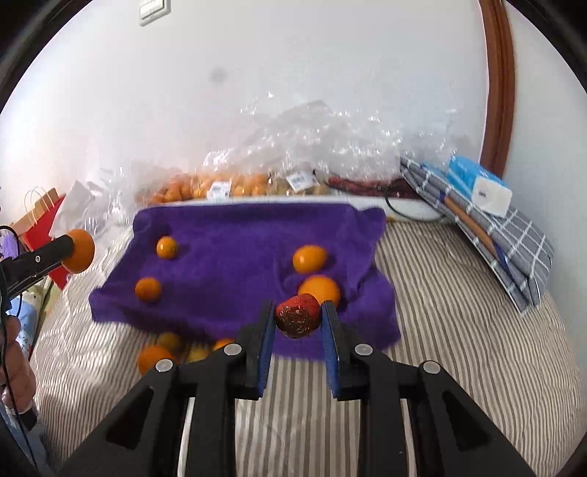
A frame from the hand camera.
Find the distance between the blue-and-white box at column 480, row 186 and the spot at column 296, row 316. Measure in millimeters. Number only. 365
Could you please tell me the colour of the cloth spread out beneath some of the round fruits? The cloth is purple.
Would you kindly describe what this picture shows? A gripper holds a small reddish item above a striped bed, where orange fruits lie on and around a spread-out cloth, with clear bags and other items behind and another gripper at the left holding an orange fruit.
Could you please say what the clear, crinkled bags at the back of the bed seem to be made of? Thin, transparent plastic.
